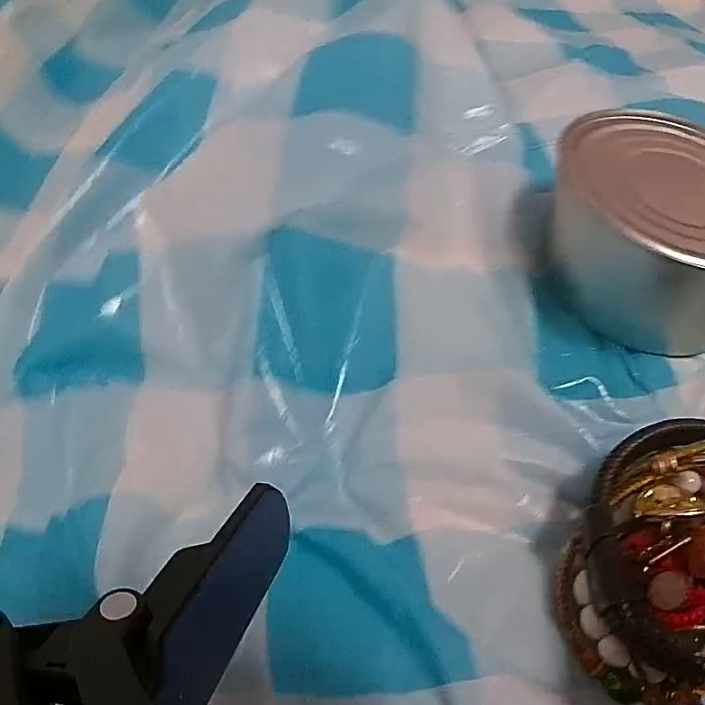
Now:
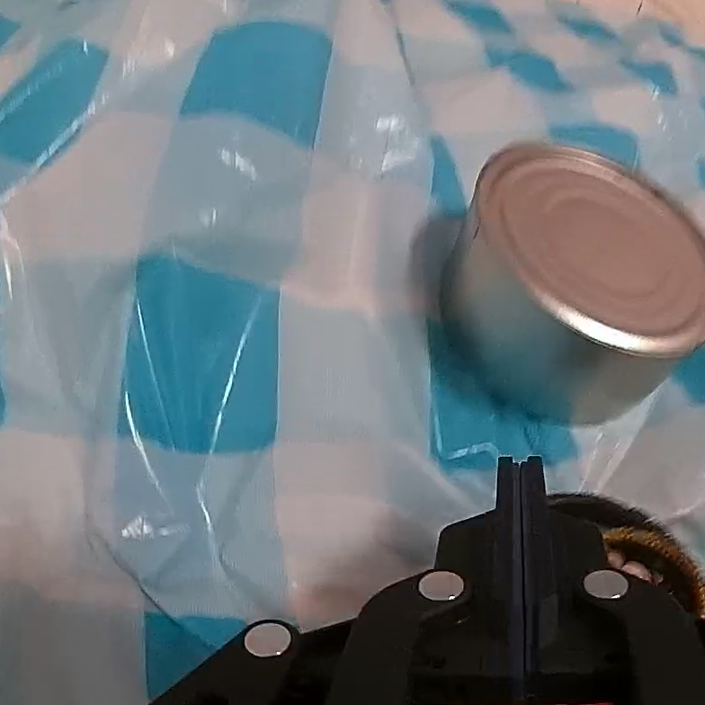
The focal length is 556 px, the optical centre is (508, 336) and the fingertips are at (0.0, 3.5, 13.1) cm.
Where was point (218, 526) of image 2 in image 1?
[344, 454]
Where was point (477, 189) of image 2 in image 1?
[560, 151]
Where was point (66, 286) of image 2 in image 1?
[202, 261]
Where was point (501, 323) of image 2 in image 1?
[593, 264]
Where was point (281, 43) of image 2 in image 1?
[373, 51]
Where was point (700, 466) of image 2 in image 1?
out of view
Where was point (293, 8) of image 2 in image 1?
[379, 23]
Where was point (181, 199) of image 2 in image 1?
[301, 181]
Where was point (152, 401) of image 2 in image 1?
[283, 352]
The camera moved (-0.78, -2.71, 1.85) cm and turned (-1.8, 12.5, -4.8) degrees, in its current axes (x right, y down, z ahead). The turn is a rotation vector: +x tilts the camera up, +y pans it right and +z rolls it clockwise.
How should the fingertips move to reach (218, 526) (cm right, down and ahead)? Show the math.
Match in image 1: (344, 454)
Lens distortion: too large to triangulate
Depth by eye ≈ 13.3 cm
Right of the camera ≈ -8.1 cm
Down from the camera ≈ 5.3 cm
Offset = (right, down, depth) − fingertips = (-8.1, 5.3, 13.3) − (0.0, 3.5, 13.1) = (-8.1, 1.8, 0.2) cm
Between the fingers? no
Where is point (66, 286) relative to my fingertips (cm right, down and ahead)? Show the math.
Match in image 1: (202, 261)
Lens distortion: large, but it has little effect on this depth
Without the rotation = (202, 261) rotated by (1.8, -12.5, 4.8) degrees = (27, 194)
Parallax in y = 194 − 286 = -92 px
Pixels from centre = 194 − 336 = -142 px
Depth = (focal length × move down − pixels from centre × move ahead) ÷ parallax = (556 × (-2.71) − (-142) × 1.85) ÷ (-92) = (-1506.76 − (-262.7)) ÷ (-92) = -1244.06 ÷ (-92) = 13.5 cm
Right of the camera ≈ -14.0 cm
Down from the camera ≈ -1.6 cm
Offset = (right, down, depth) − fingertips = (-14.0, -1.6, 13.5) − (0.0, 3.5, 13.1) = (-14.0, -5.1, 0.4) cm
Between the fingers? no
